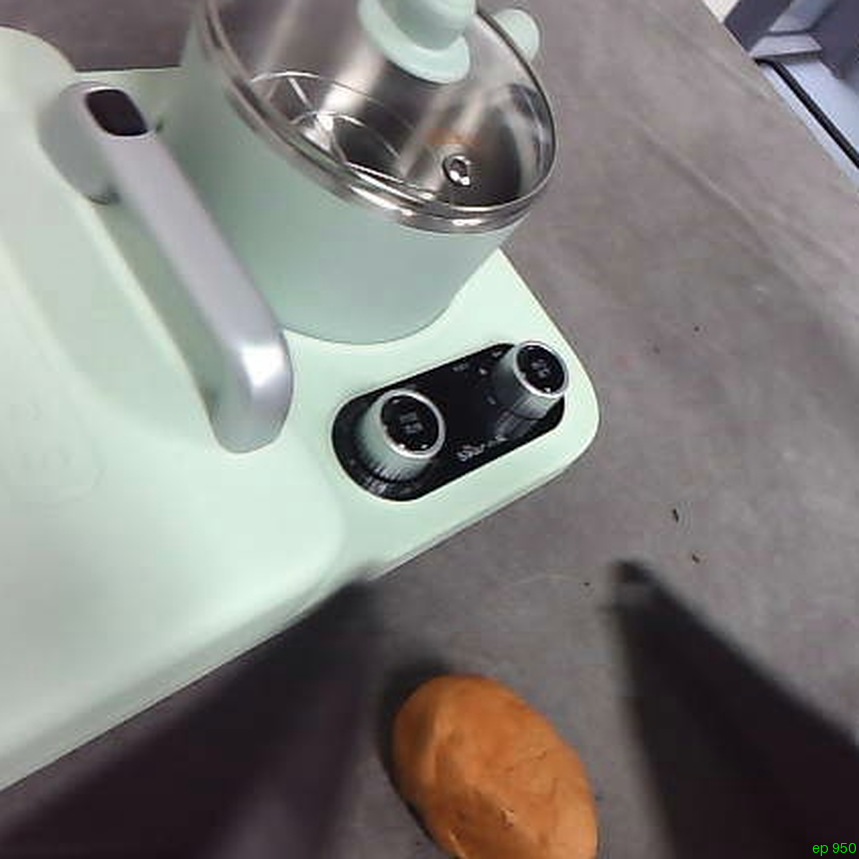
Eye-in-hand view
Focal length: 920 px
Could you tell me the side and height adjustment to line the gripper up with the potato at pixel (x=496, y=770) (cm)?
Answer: left: 0.1 / down: 18.9
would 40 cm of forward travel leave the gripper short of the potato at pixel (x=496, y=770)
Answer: no
